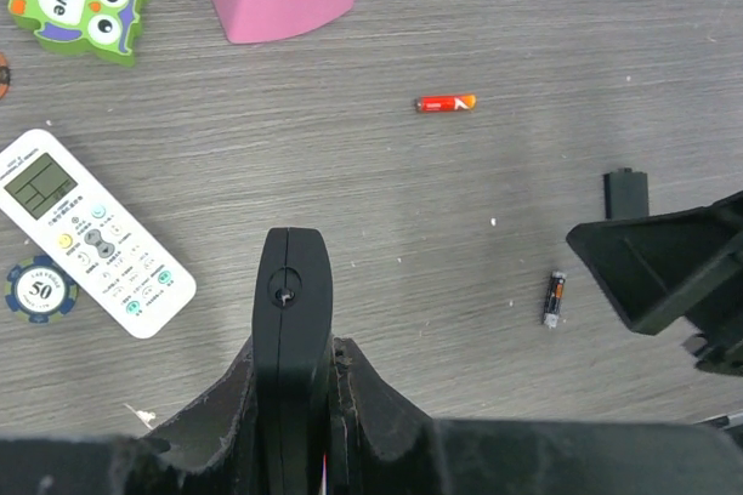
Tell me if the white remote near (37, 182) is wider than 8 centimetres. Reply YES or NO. NO
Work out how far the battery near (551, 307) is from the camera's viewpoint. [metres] I'd say 0.396 metres.
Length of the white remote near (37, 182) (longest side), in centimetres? Approximately 13.0 centimetres.
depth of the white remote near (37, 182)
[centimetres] Roughly 29.5 centimetres.
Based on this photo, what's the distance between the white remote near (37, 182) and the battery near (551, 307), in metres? Around 0.360 metres.
